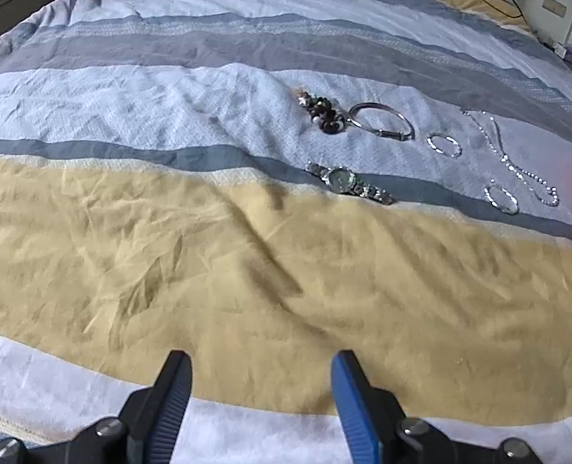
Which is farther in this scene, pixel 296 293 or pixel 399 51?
pixel 399 51

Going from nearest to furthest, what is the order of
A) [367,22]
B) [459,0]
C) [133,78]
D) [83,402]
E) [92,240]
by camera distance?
[83,402], [92,240], [133,78], [367,22], [459,0]

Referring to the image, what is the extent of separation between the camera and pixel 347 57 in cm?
44.6

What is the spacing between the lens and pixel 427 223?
258mm

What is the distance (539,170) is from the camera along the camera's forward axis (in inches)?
13.33

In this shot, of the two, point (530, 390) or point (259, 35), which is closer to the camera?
point (530, 390)

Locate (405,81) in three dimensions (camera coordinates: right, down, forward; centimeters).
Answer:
(15.3, -19.3, 41.1)

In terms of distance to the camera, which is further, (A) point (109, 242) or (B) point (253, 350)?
(A) point (109, 242)

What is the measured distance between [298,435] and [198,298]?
9.5cm

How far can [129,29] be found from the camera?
20.85 inches

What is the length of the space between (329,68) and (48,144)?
13.19 inches

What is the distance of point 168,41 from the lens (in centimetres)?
47.7

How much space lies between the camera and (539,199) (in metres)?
0.305

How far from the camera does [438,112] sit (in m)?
0.378

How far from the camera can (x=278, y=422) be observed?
159 mm

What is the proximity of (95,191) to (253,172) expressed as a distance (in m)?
0.126

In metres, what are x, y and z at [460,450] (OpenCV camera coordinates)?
(0.044, 0.051, 0.068)

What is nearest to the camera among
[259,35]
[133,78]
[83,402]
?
[83,402]

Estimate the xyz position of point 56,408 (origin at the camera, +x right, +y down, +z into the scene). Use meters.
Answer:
(-0.124, 0.094, 0.147)

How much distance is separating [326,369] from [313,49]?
43.2 centimetres

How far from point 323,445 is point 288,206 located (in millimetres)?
161

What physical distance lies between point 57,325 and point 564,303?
37.3 cm

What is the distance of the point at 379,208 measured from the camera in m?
0.262
